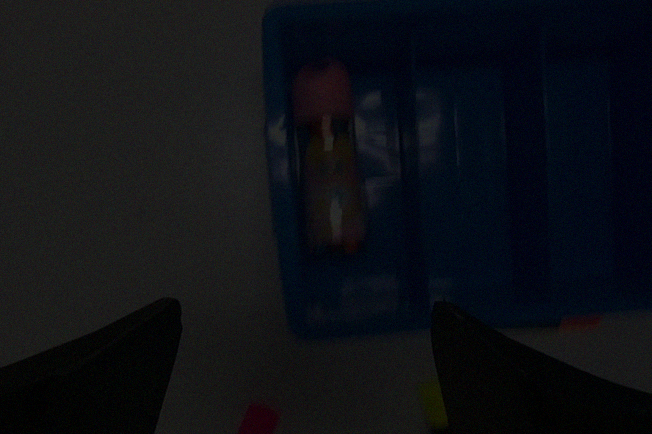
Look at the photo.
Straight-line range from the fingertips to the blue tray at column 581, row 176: twenty-nine centimetres.
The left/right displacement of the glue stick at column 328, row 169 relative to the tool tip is one centimetre to the right.
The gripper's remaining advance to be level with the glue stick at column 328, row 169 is fifteen centimetres.
